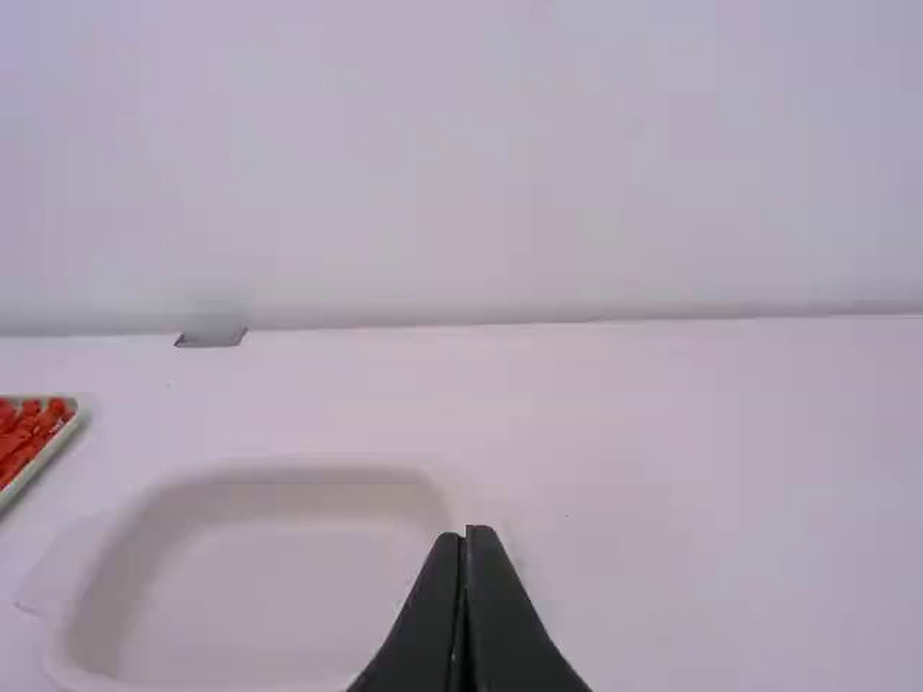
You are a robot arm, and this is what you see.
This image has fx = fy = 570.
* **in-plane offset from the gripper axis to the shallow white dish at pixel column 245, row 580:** 12.4 centimetres to the left and 18.1 centimetres down.
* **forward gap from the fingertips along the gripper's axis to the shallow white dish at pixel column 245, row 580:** 15.8 centimetres.
